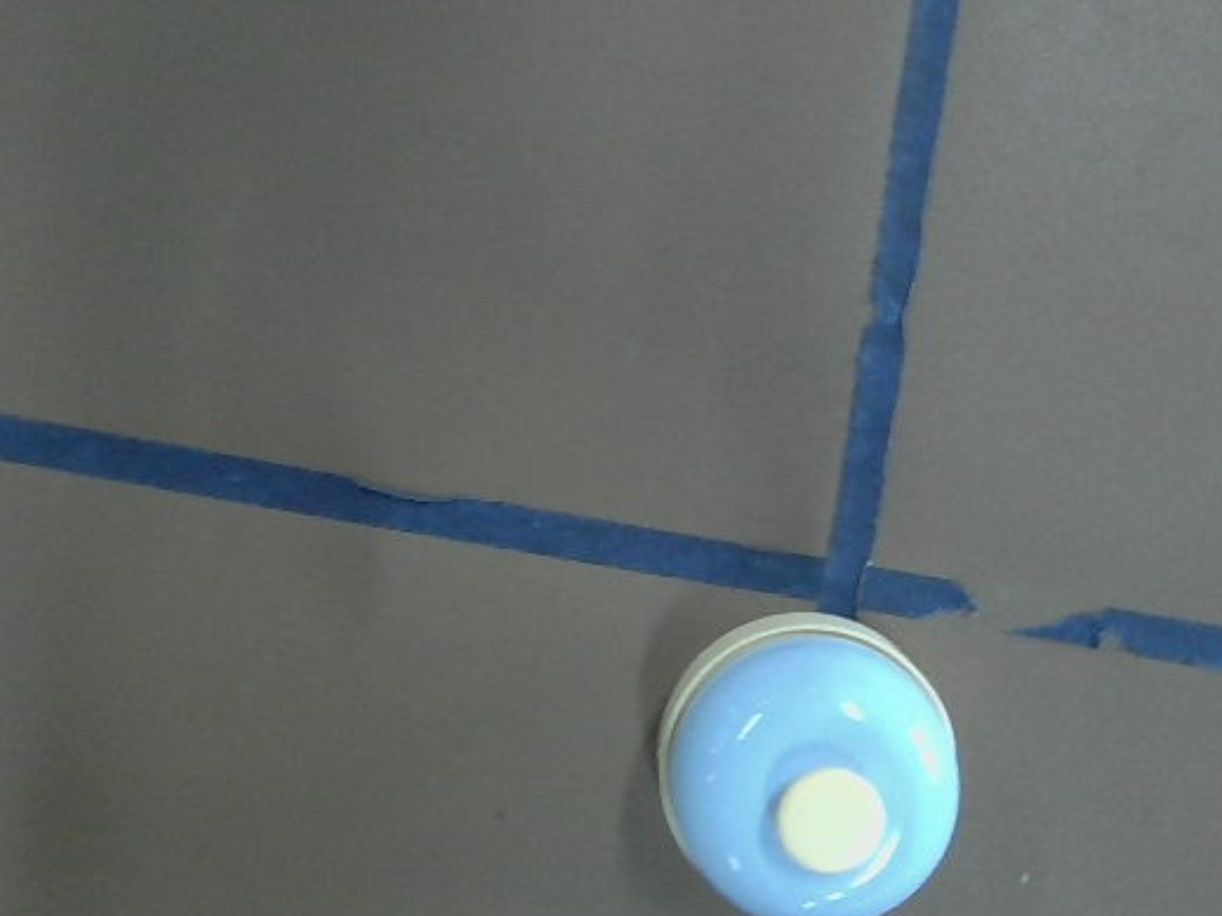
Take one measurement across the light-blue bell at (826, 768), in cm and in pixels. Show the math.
Actual span ≈ 5.8 cm
Opposite edges: (663, 789), (955, 753)
Span in pixels = sqrt((955 - 663)^2 + (789 - 753)^2) = 294 px
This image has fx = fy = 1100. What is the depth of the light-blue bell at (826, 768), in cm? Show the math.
Depth = focal length * actual span / span in pixels = 1100 * 5.8 / 294 = 21.7 cm
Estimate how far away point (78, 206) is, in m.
0.231
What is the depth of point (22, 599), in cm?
23.6
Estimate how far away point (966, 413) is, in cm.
24.1
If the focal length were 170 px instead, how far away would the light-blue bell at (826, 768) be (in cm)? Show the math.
Depth = focal length * actual span / span in pixels = 170 * 5.8 / 294 = 3.4 cm
